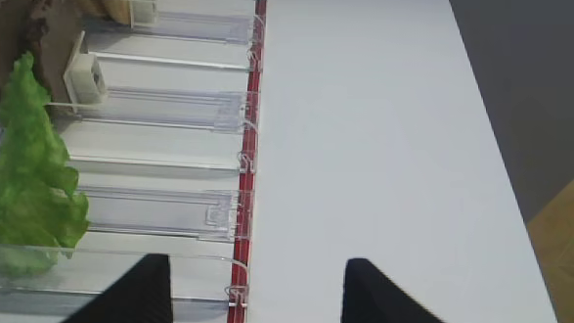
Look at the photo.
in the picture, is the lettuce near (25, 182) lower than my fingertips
No.
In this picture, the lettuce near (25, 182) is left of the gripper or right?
Left.
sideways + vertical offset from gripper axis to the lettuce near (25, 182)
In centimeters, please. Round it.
13 centimeters left / 3 centimeters down.
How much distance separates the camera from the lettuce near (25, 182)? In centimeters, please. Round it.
27 centimeters.
